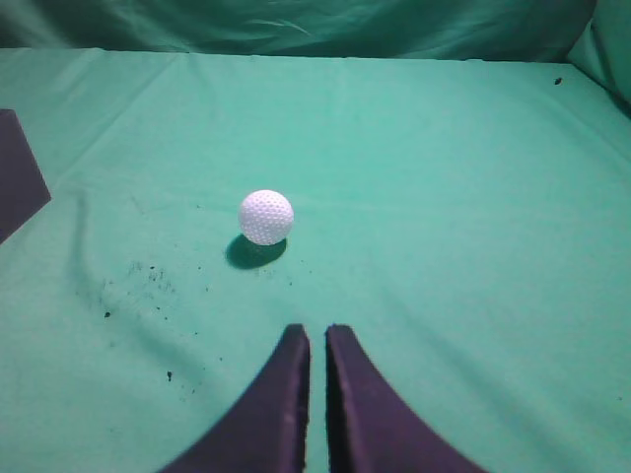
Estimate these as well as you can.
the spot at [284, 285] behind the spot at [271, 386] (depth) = 232 mm
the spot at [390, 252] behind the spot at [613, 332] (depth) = 58 mm
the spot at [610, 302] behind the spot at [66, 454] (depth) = 71 mm
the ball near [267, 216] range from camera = 328 mm
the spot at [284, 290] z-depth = 314 mm
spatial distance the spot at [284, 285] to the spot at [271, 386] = 233 mm
